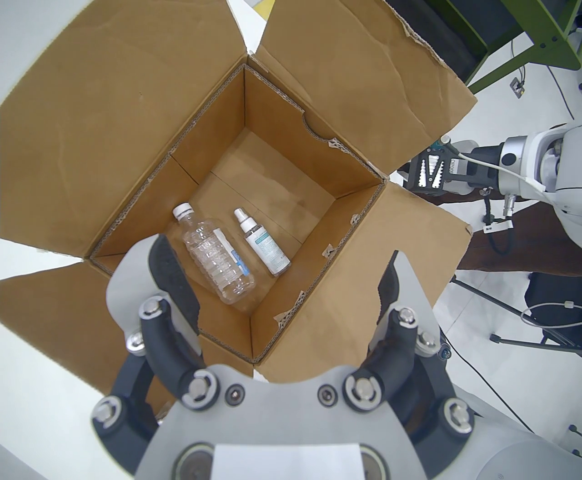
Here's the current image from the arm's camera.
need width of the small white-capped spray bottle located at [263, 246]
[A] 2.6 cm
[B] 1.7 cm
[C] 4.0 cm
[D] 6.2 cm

C

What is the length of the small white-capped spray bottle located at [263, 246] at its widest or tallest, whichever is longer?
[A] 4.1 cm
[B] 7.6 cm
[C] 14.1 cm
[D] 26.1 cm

C

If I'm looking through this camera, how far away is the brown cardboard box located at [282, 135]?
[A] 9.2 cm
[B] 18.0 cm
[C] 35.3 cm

C

